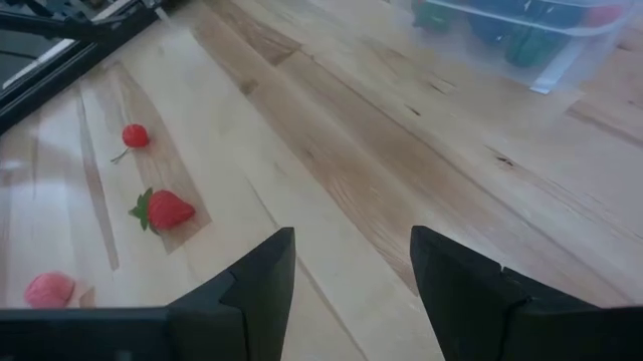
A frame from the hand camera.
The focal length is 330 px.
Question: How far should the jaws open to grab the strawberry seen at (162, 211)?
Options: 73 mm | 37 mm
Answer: 37 mm

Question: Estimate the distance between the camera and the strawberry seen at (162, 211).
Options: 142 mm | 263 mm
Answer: 263 mm

